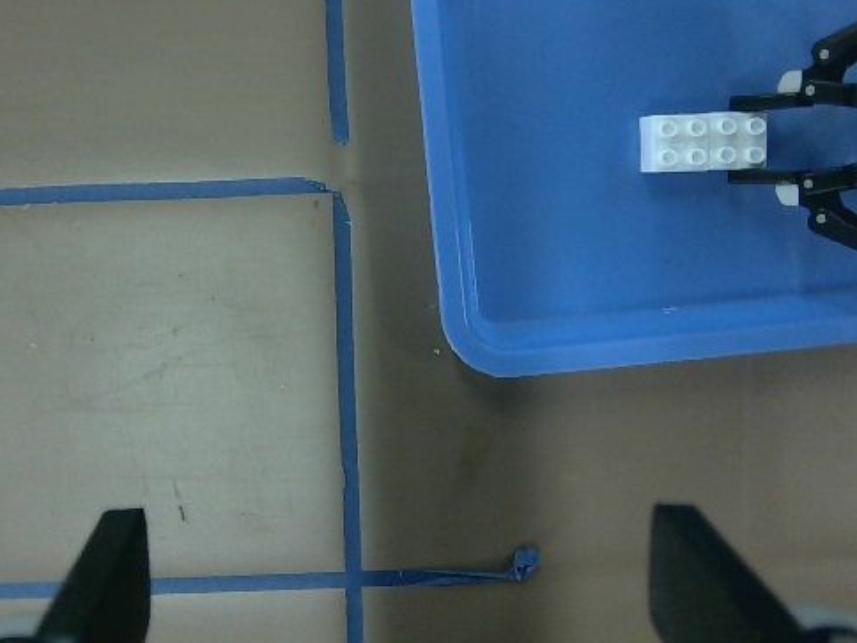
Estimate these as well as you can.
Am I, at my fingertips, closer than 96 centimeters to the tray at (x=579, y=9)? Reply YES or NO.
YES
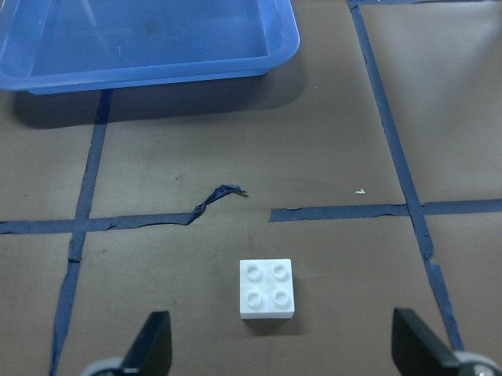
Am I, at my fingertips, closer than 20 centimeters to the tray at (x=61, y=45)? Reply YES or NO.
NO
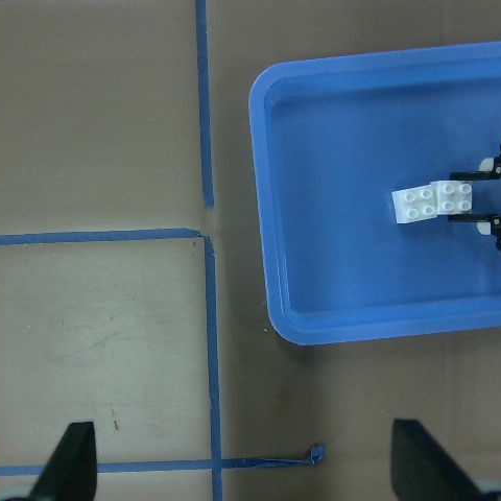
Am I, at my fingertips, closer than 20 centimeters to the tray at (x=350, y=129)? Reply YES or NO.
NO
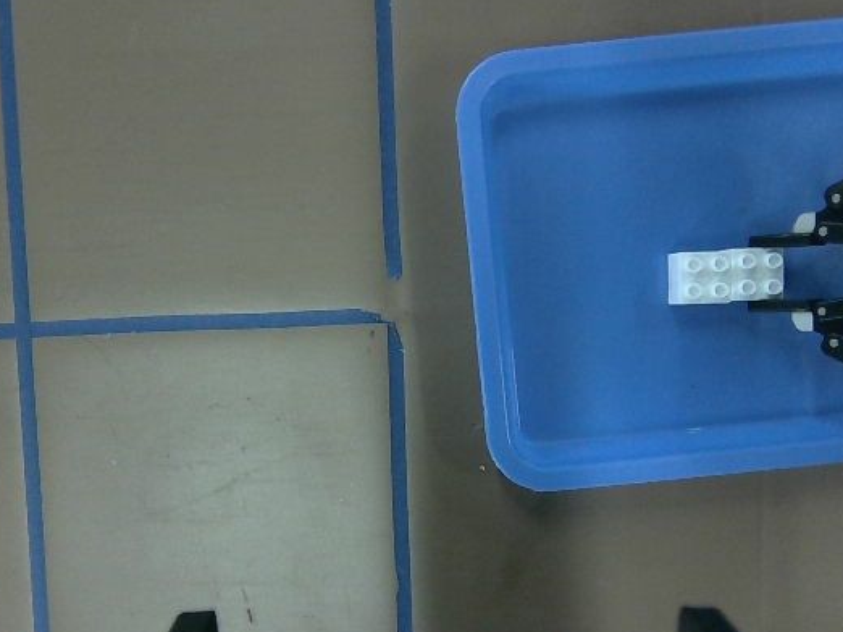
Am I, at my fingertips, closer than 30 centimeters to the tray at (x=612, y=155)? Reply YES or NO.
NO
